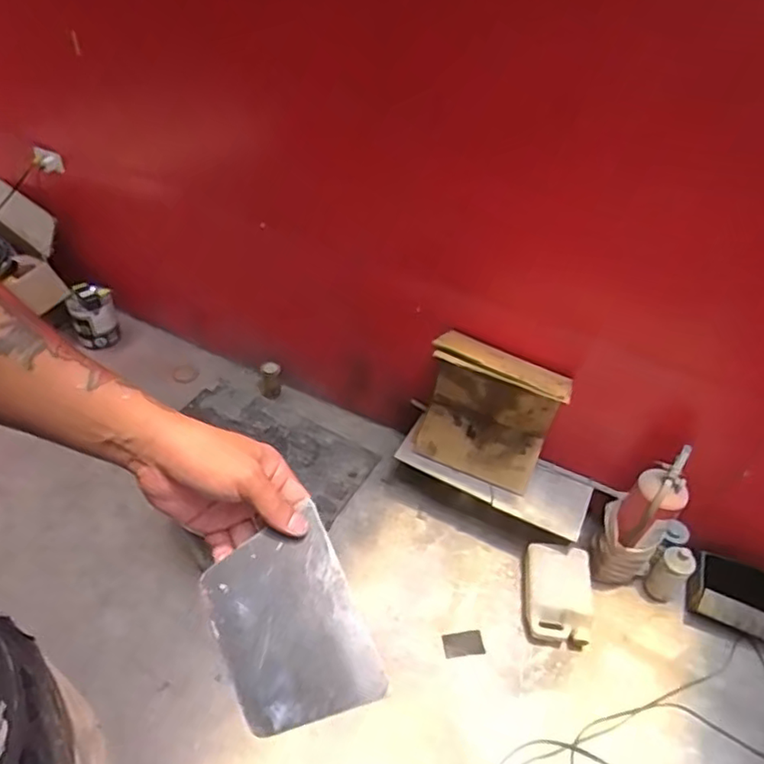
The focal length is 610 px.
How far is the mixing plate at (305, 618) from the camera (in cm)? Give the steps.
Endpoints: (258, 531), (328, 717)
Physical size ≈ 13.8 cm
Apparent size = √((328 - 258)² + (717 - 531)²) = 199 px
Depth = focal length × physical size / apparent size = 610 × 13.8 / 199 = 42.3 cm
